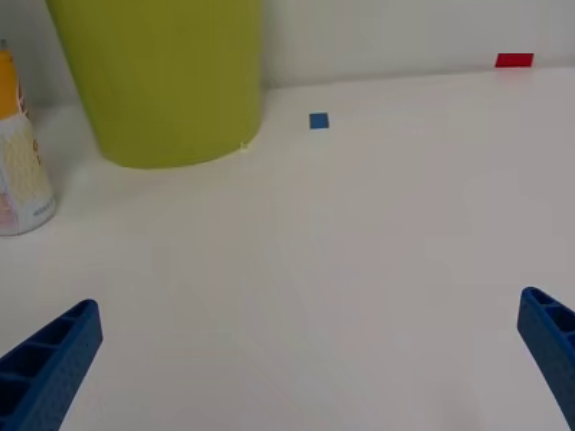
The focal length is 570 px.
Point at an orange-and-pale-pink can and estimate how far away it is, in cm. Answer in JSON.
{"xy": [2, 139], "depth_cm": 38.2}
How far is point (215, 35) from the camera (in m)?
0.45
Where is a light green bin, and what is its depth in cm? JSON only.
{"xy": [146, 25], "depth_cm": 42.5}
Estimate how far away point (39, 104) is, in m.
0.66
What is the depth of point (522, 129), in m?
0.52
